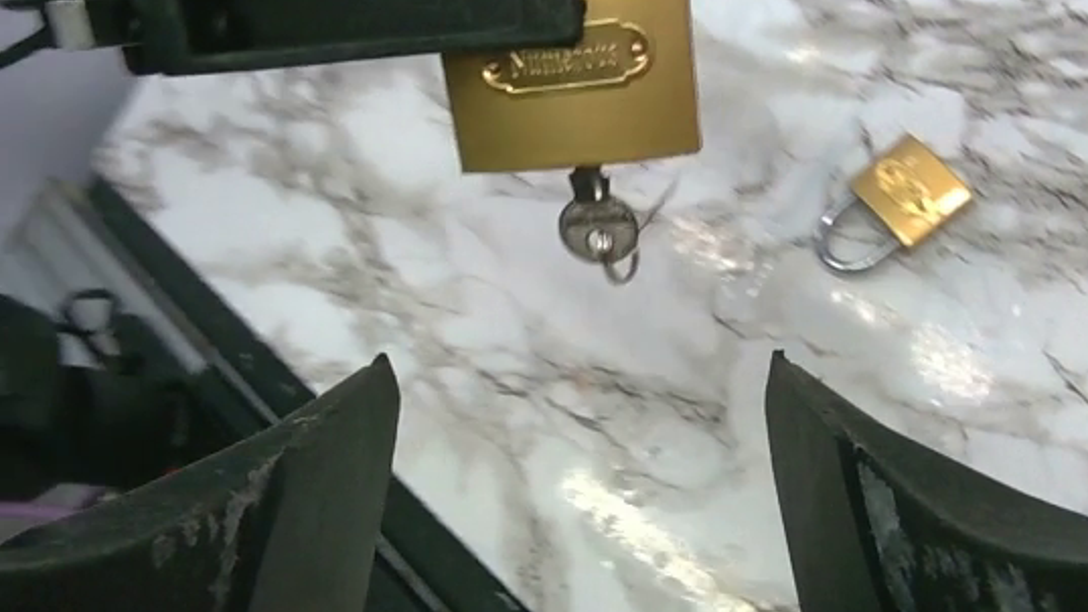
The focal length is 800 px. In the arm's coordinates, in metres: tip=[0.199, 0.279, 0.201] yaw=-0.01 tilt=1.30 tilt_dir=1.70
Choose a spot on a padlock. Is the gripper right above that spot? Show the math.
Padlock: at (604, 100)
Where the gripper would land: (821, 497)
Gap right in the picture: about 0.006 m, after correcting for the viewing angle (in raw pixels, the point is left of the landing spot)
Gap up in the picture: about 0.061 m
Picture right, in the arm's axes = (cos(yaw), sin(yaw)) = (cos(-0.01), sin(-0.01)) = (1.000, -0.010)
Picture up, in the arm's axes = (-sin(yaw), cos(yaw)) = (0.010, 1.000)
Move = gap right * picture right + gap up * picture up = 0.006 * (1.000, -0.010) + 0.061 * (0.010, 1.000) = (0.007, 0.061) m
Target = tip + move = (0.199, 0.279) + (0.007, 0.061) = (0.206, 0.340) m
Length of the move = sqrt(0.007^2 + 0.061^2) = 0.061 m
Lined up (within 0.02 m)? 0.061 >= 0.02, so no
